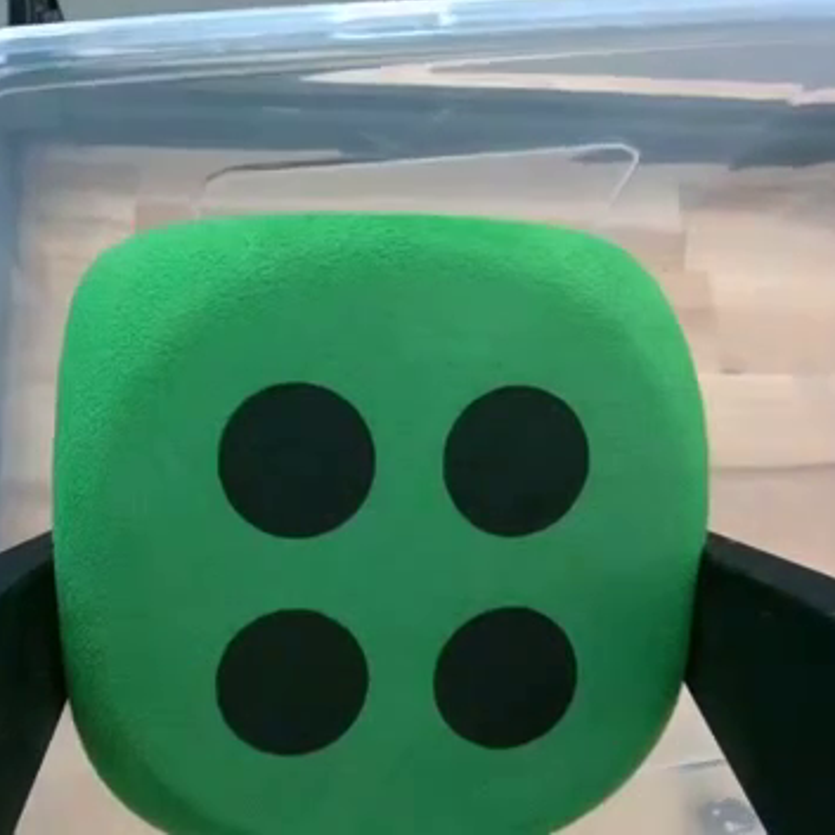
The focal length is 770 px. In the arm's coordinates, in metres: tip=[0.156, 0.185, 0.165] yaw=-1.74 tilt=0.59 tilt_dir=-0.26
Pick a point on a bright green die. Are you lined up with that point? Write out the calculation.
Bright green die: pixel (384, 585)
Spot straight below the gripper: (378, 549)
Gap right in the picture ≈ -0.003 m
Gap up in the picture ≈ -0.006 m
Picture right, in the arm's axes = (cos(yaw), sin(yaw)) = (cos(-1.74), sin(-1.74)) = (-0.168, -0.986)
Picture up, in the arm's axes = (-sin(yaw), cos(yaw)) = (0.986, -0.168)
Move = gap right × picture right + gap up × picture up = -0.003 × (-0.168, -0.986) + (-0.006) × (0.986, -0.168) = (-0.005, 0.004) m
Target = tip + move = (0.156, 0.185) + (-0.005, 0.004) = (0.151, 0.189) m
Length of the move = √((-0.005)² + 0.004²) = 0.006 m
Lined up (within 0.02 m)? 0.006 < 0.02, so yes
